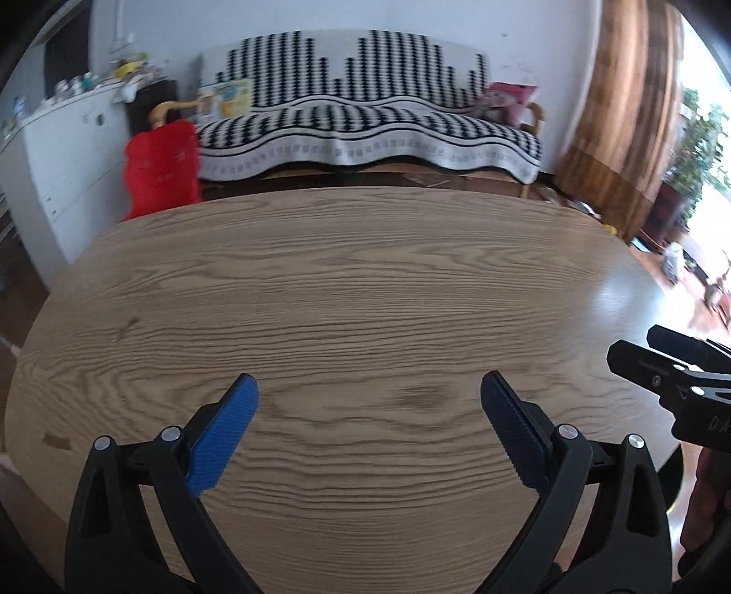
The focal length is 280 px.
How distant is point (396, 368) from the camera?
0.745 ft

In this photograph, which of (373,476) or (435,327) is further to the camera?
(435,327)

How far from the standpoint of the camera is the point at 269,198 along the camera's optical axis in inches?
17.07

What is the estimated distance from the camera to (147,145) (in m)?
0.665

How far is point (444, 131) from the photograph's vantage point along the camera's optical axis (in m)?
0.888

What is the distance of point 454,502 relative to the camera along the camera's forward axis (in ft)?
0.487

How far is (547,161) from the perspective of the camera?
1.742 meters

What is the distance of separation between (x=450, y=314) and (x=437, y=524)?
193 mm

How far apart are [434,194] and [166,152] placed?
0.913 meters

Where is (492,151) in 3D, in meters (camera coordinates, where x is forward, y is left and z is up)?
(0.937, -0.505, 0.581)

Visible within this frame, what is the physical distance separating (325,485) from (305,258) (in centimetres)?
24.2

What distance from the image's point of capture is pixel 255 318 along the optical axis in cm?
25.8

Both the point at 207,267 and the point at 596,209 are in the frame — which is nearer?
the point at 207,267

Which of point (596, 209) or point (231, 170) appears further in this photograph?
point (596, 209)

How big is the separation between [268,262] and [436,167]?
34.21 inches

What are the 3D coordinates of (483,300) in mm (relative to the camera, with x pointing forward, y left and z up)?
(286, -127, -5)

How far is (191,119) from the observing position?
1.028 meters

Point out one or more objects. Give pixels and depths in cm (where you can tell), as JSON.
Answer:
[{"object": "curtain", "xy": [625, 114]}, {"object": "bench", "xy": [358, 141], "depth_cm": 87.5}, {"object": "cabinet", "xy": [69, 155]}, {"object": "bag", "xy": [162, 166], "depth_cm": 72.1}]
